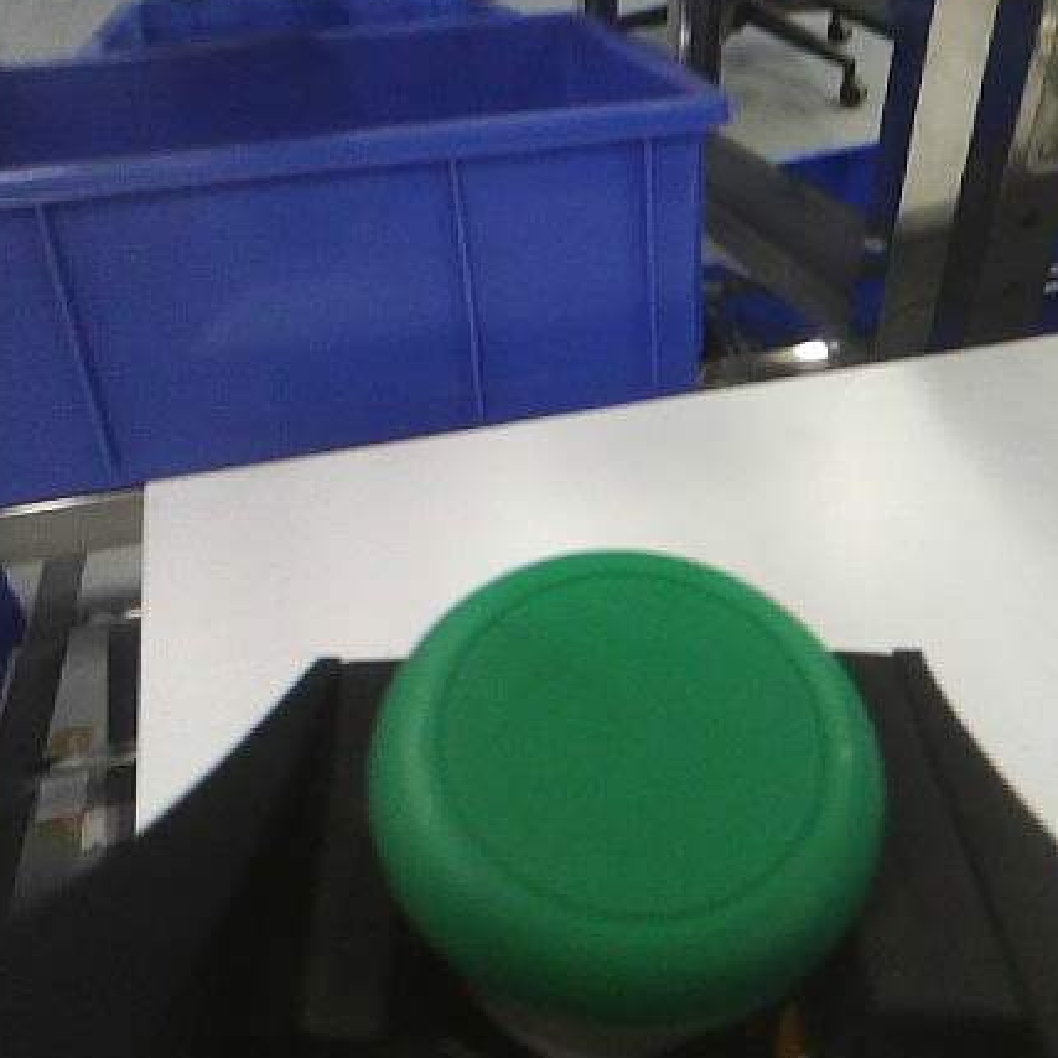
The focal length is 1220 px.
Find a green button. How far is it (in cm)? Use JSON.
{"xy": [628, 771], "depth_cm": 8.8}
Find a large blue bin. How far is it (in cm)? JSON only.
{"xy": [137, 268], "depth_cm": 58.6}
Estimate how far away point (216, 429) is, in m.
0.635
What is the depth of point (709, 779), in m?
0.088
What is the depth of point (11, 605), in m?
1.124
